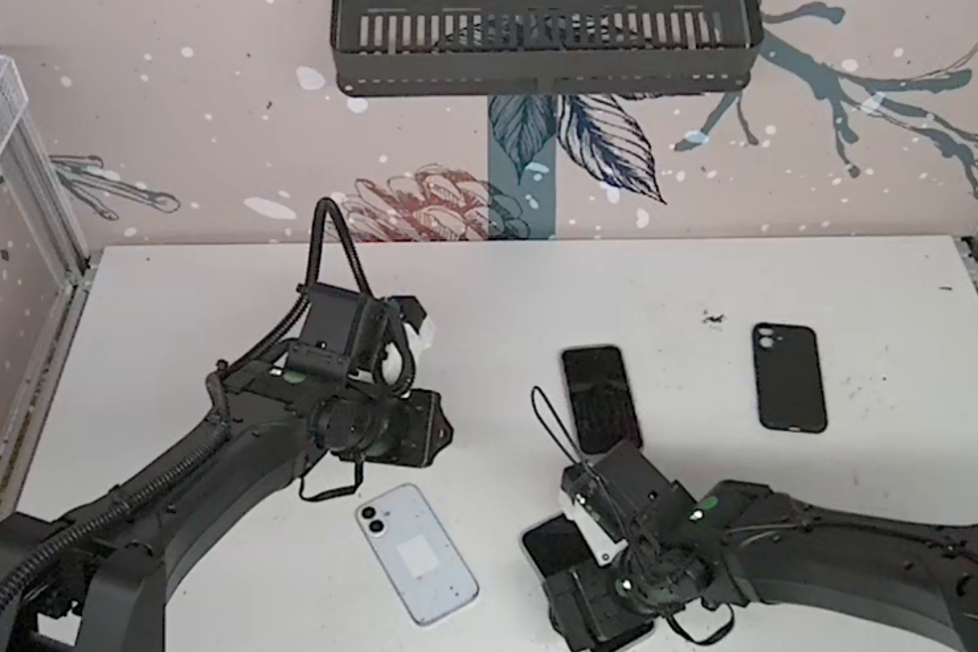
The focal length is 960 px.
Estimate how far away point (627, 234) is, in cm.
125.8
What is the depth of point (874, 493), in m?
0.999
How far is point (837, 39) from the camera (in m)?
1.050
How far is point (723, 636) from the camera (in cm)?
75.8
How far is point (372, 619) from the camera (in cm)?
93.9
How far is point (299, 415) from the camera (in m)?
0.645
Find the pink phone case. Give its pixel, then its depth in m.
(605, 417), 1.078 m
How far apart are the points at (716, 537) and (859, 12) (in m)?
0.651
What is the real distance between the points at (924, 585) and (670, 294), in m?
0.703
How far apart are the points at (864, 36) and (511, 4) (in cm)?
39.7
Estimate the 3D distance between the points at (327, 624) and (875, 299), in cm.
76.0
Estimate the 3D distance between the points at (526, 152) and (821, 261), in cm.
41.0
